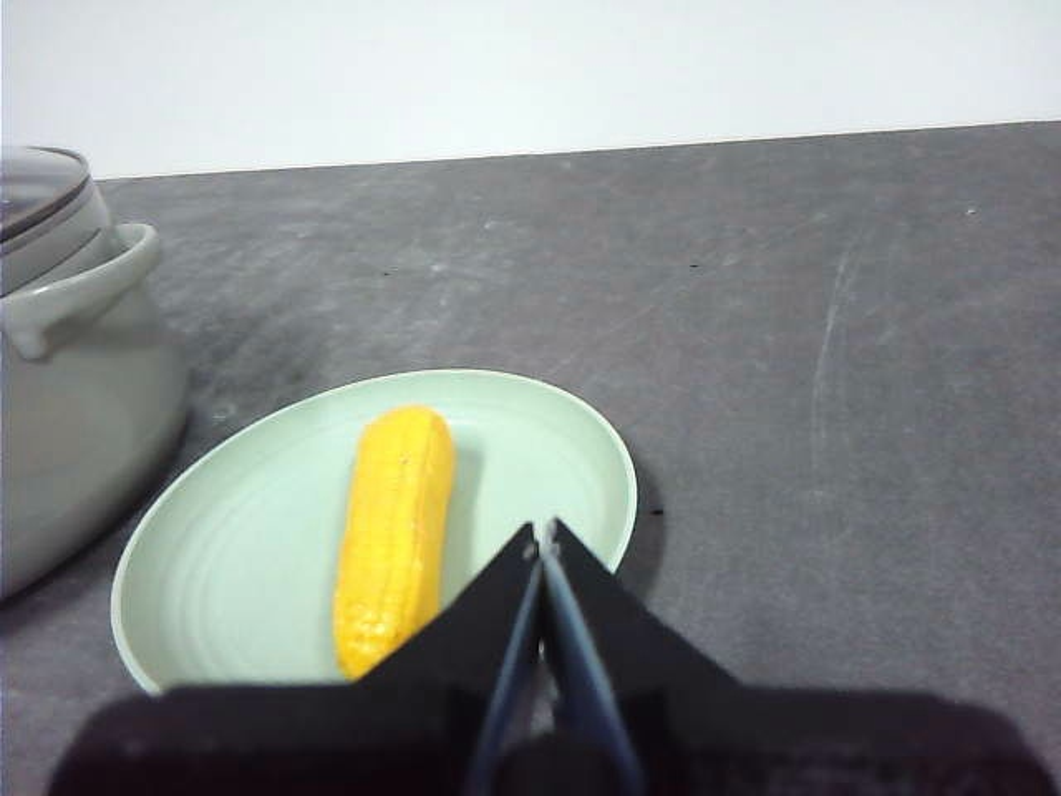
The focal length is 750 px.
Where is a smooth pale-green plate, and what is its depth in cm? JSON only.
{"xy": [226, 571], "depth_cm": 30.6}
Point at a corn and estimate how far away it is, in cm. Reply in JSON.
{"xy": [388, 576], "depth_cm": 25.0}
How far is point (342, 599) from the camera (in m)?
0.247
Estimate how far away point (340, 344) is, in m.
0.477
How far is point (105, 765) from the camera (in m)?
0.052
